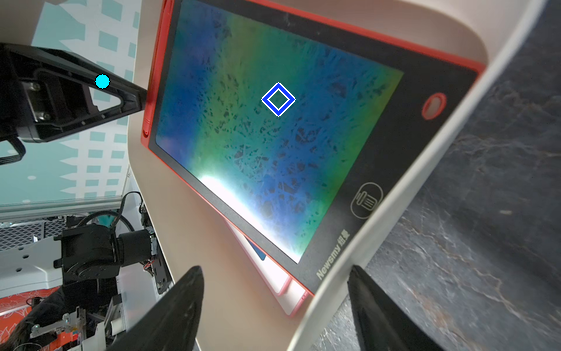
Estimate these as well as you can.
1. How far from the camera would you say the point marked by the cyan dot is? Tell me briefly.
About 17.1cm from the camera.
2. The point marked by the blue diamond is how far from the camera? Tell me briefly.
12.3cm or so.
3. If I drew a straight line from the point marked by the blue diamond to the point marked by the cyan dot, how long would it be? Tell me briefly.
Straight line: 16.4cm.
